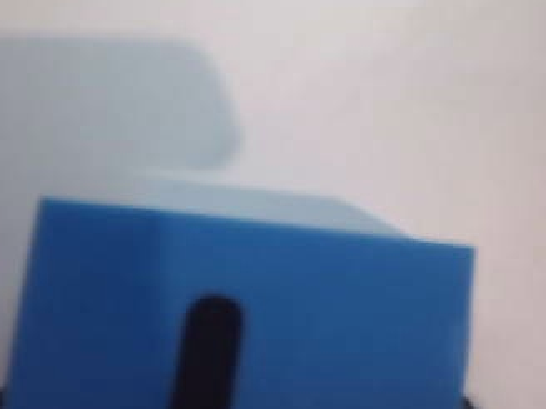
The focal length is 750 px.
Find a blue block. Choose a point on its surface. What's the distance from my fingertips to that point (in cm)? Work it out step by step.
Where the fingertips would meet: pixel (233, 404), depth ≈ 9.5 cm
Blue block: pixel (317, 373), depth ≈ 8.4 cm
Forward = object depth - fingertip depth = 8.4 - 9.5 = -1.1 cm
Right of the fingertips ≈ 1.0 cm
Down from the fingertips ≈ -0.8 cm
Distance = √(forward² + right² + down²) = √((-1.1)² + 1.0² + (-0.8)²) = 1.7 cm
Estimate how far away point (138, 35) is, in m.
0.143
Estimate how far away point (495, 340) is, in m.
0.134
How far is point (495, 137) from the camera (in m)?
0.139
